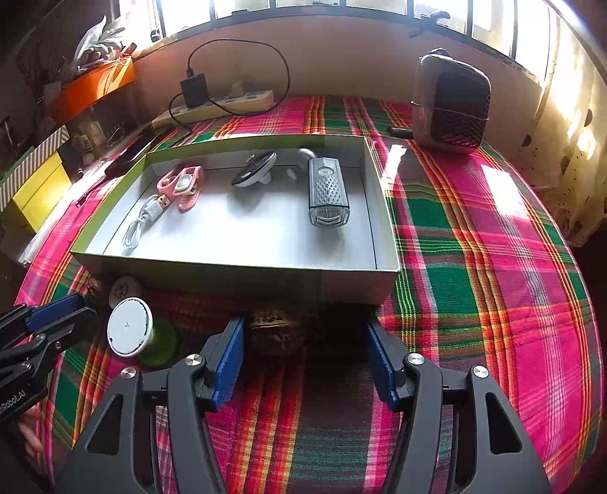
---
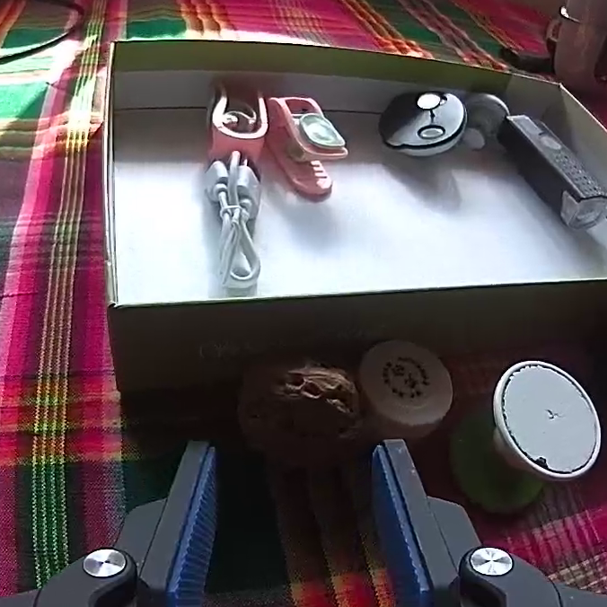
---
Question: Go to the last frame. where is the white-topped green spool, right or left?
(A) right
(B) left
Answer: A

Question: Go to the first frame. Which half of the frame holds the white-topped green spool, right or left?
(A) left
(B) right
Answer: A

